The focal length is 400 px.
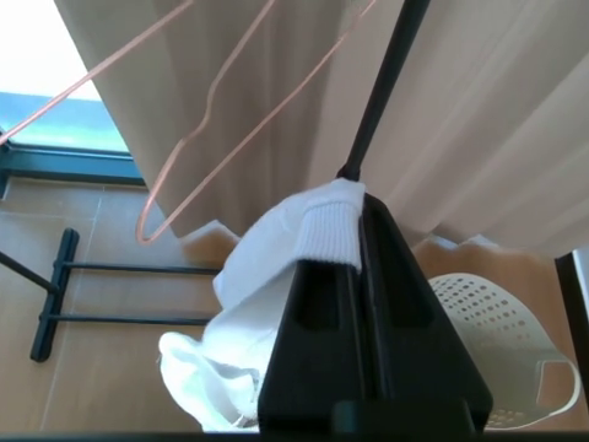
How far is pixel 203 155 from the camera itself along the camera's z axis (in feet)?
3.092

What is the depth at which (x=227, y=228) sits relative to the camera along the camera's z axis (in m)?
1.369

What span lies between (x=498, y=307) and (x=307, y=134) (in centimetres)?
75.2

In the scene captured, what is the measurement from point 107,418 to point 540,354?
1178 mm

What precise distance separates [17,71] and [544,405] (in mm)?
1648

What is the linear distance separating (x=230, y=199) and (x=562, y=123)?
2.585 feet

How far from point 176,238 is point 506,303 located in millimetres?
1034

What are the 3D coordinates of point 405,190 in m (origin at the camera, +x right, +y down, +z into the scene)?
(0.278, -0.076, 0.980)

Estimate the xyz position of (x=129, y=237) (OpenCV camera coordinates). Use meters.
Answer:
(-0.544, 0.054, 1.324)

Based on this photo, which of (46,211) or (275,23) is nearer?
(275,23)

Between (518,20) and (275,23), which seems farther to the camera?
(275,23)

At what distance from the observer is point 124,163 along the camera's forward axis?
4.477 feet

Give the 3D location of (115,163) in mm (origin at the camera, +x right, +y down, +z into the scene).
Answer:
(-605, -194, 1361)

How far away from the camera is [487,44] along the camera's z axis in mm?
534

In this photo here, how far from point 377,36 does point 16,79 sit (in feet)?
3.500

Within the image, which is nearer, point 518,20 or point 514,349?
point 518,20

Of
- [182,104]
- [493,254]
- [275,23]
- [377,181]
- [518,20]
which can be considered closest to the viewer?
[518,20]

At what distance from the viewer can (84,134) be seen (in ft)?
4.442

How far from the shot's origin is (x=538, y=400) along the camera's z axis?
0.952m

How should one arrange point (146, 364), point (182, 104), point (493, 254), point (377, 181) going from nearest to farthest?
point (182, 104) < point (377, 181) < point (146, 364) < point (493, 254)

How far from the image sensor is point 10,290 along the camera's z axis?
3.983 feet

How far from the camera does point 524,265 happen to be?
1.390 metres

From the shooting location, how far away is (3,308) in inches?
46.85
